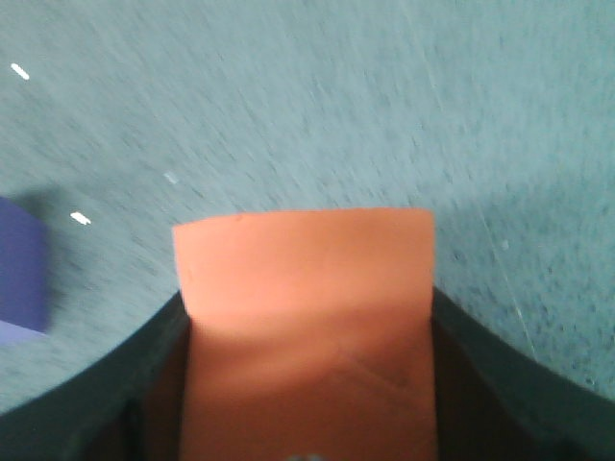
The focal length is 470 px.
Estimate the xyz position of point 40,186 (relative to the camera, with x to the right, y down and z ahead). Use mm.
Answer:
(-148, -12, 264)

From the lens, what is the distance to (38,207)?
0.258 meters

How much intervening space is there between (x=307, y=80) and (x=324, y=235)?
197mm

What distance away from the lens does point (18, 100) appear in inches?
11.41

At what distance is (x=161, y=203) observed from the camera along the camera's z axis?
25.4cm

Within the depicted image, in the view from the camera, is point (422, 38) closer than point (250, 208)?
No

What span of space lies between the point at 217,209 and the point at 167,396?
6.69 inches

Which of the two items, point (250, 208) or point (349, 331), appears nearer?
point (349, 331)

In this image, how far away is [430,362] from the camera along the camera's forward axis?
0.096 meters

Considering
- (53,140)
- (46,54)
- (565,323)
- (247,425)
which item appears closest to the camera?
(247,425)

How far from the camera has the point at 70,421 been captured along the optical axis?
65mm

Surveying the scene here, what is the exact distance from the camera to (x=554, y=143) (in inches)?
9.71

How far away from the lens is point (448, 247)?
0.230 metres

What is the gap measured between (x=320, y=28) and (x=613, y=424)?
0.884 ft

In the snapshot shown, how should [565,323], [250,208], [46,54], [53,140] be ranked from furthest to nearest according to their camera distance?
[46,54] → [53,140] → [250,208] → [565,323]

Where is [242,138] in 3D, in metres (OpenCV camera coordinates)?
(-0.037, -0.040, 0.266)

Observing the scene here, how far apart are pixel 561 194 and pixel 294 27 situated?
0.180 metres

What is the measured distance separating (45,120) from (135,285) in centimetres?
12.3

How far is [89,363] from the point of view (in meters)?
0.223

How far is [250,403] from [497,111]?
0.220 meters

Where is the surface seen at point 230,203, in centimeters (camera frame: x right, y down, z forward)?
(-4.2, -0.3, 25.1)

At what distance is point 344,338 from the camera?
95 millimetres
